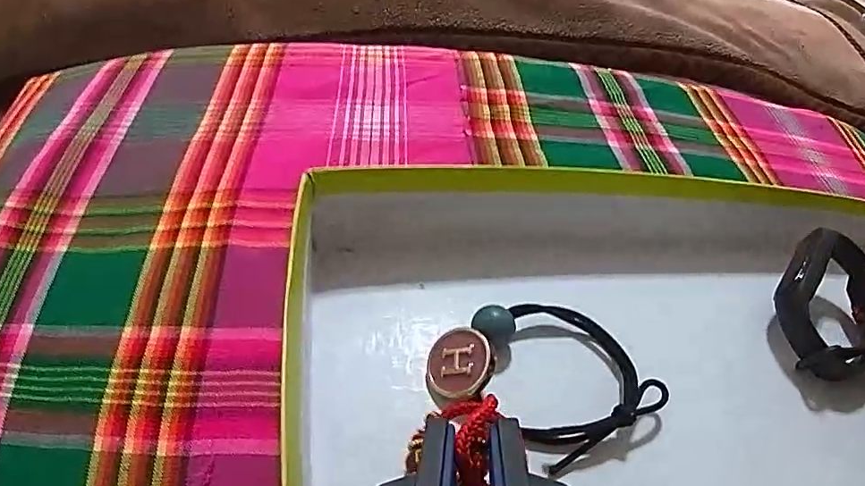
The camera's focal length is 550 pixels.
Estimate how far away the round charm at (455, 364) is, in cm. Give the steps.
True size ≈ 1.9 cm
Endpoints: (427, 364), (492, 364)
Size in the image = 492 − 427 = 65 px
Distance = focal length × true size / size in the image = 550 × 1.9 / 65 = 16.1 cm
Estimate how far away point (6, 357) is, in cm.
13.1
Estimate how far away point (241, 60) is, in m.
0.26
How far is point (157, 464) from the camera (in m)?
0.13
